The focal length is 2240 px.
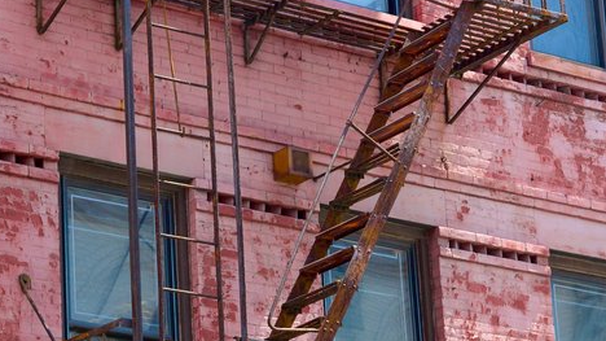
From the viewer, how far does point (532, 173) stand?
52.0ft

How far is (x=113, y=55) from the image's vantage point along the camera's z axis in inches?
557

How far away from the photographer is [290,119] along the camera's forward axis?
14.8m

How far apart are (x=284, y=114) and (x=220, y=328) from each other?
267cm

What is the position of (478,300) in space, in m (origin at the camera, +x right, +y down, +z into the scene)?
(1.19, 0.88, 15.20)

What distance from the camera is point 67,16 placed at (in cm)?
1404

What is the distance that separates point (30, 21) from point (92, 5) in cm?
53

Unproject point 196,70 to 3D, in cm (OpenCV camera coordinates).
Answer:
(-69, -65, 1449)

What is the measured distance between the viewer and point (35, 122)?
534 inches

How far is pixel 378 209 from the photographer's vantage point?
13.9m

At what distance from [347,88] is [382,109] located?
561 mm

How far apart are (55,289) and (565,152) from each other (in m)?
4.46

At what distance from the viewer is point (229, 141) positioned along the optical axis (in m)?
14.4

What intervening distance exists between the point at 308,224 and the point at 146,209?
1110mm

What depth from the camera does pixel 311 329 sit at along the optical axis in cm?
1367

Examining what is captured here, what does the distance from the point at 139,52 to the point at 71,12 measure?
58 cm

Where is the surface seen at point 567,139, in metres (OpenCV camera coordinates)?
(1.89, -0.22, 16.13)

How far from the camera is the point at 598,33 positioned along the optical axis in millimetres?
16962

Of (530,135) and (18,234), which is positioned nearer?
(18,234)
